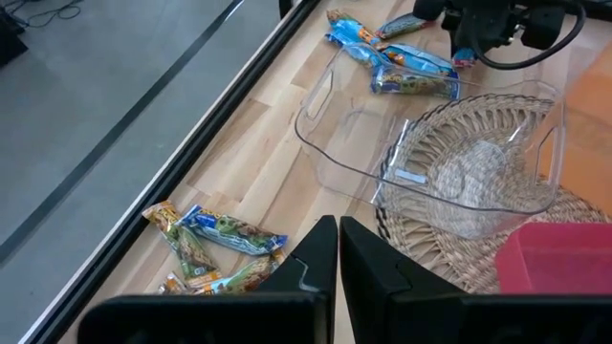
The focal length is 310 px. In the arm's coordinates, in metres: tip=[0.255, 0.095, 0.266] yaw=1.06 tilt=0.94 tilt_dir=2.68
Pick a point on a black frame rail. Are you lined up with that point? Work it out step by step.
Black frame rail: at (60, 315)
Where the gripper would land if lowered straight down: (335, 330)
Offset right in the image ≈ -0.309 m
Offset up in the image ≈ 0.015 m
Image right, in the arm's axes = (cos(yaw), sin(yaw)) = (cos(1.06), sin(1.06)) = (0.489, 0.872)
Image up, in the arm's axes = (-sin(yaw), cos(yaw)) = (-0.872, 0.489)
Move = offset right * image right + offset up * image up = -0.309 * (0.489, 0.872) + 0.015 * (-0.872, 0.489) = (-0.164, -0.262) m
New position = tip + move = (0.255, 0.095) + (-0.164, -0.262) = (0.091, -0.167) m
Distance to move = sqrt((-0.164)^2 + (-0.262)^2) = 0.309 m
Lined up (within 0.02 m)? 0.309 >= 0.02, so no
